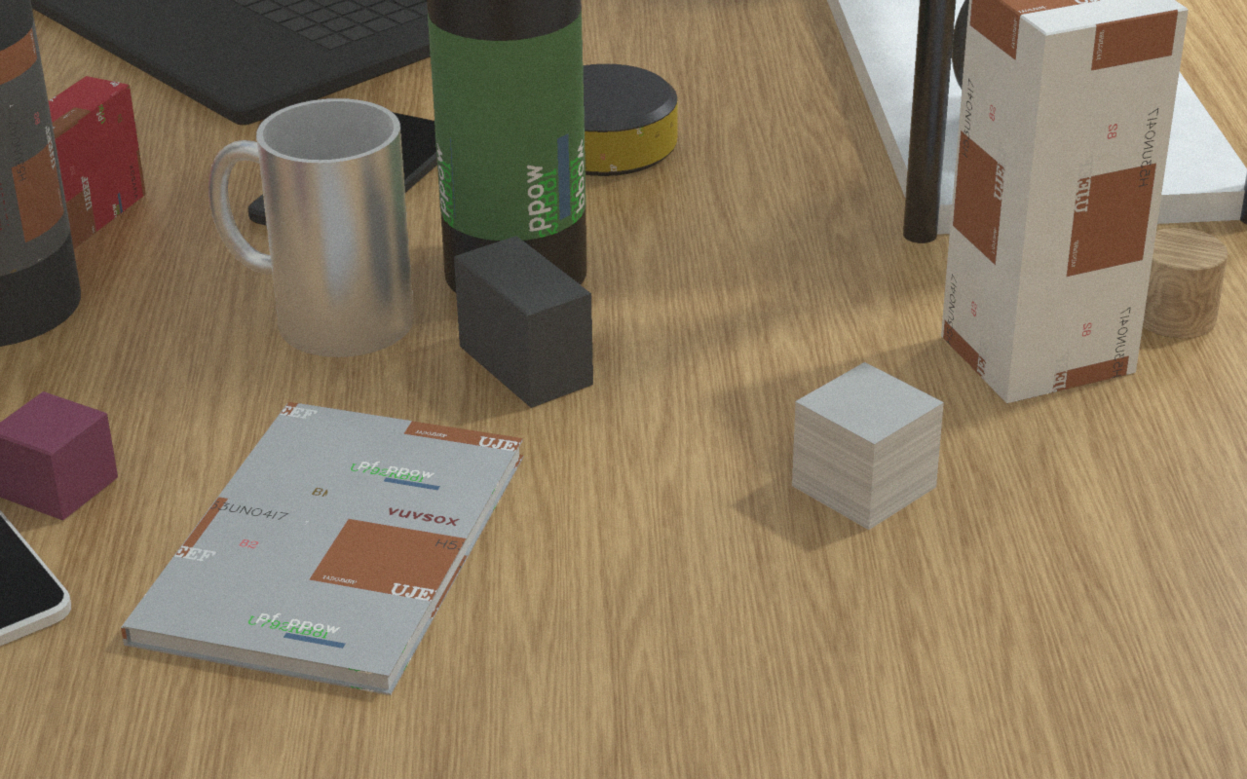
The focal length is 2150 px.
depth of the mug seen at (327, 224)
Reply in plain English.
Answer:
Its depth is about 103.3 cm.
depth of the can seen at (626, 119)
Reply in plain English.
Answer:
Its depth is about 121.6 cm.
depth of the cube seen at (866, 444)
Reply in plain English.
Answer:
Its depth is about 93.0 cm.
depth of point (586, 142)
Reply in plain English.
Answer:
Its depth is about 121.9 cm.
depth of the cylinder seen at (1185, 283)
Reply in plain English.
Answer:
Its depth is about 106.4 cm.
